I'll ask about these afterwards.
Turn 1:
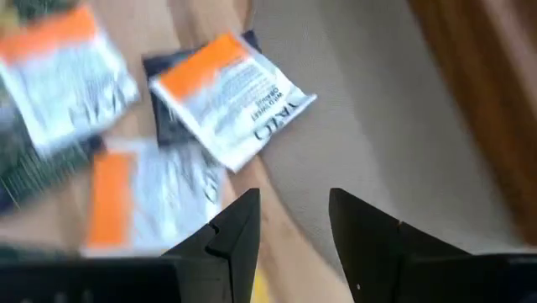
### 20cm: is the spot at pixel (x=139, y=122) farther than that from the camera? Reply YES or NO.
NO

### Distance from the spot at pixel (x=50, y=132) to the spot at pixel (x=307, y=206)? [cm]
15.4cm

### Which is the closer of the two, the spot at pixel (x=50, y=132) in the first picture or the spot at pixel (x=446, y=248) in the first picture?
the spot at pixel (x=446, y=248) in the first picture

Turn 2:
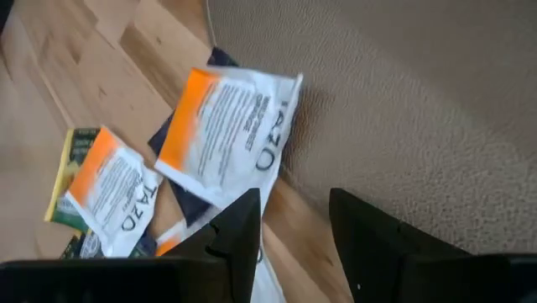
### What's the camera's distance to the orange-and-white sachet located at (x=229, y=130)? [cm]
13.0cm

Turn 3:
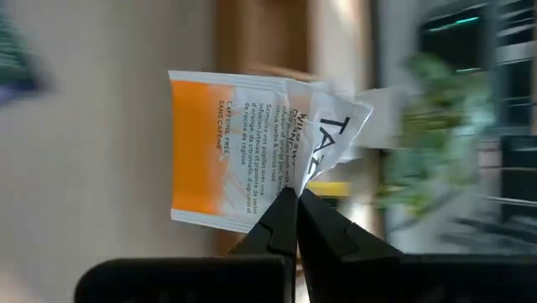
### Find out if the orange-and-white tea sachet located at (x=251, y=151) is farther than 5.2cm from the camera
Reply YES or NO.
YES

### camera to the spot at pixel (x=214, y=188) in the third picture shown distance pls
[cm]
11.6cm

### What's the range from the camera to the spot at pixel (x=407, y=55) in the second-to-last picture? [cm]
10.8cm

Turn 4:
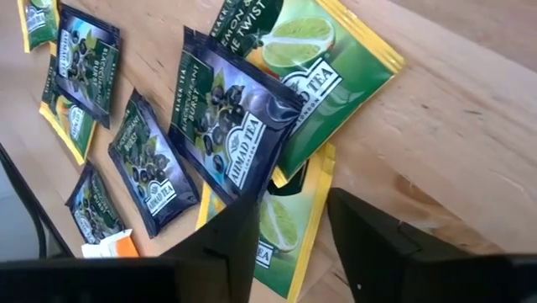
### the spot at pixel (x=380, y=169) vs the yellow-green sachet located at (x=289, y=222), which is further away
the yellow-green sachet located at (x=289, y=222)

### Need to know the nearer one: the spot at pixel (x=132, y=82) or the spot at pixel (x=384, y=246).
the spot at pixel (x=384, y=246)

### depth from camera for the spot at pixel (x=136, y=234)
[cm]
18.1cm

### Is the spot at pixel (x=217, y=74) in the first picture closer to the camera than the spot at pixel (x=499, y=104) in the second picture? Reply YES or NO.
NO

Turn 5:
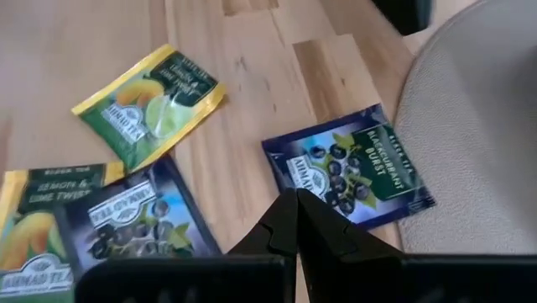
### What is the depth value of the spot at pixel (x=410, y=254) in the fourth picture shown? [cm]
6.0cm

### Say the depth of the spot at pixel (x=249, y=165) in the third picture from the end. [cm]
11.0cm

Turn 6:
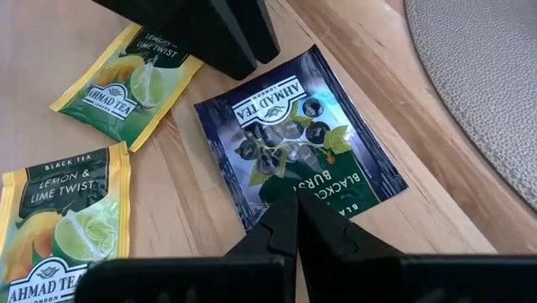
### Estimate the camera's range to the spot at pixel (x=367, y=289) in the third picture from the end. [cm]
7.6cm

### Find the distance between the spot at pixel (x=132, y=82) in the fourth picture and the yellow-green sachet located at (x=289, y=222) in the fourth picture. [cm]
11.0cm

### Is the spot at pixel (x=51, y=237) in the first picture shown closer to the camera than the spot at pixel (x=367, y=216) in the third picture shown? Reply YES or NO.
YES

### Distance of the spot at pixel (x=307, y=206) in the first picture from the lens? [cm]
16.3cm

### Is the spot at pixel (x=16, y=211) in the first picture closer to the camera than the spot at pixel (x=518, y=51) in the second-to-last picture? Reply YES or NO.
YES

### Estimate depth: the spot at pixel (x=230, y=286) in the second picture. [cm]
6.0cm

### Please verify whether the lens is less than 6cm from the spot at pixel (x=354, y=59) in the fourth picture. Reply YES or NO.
NO

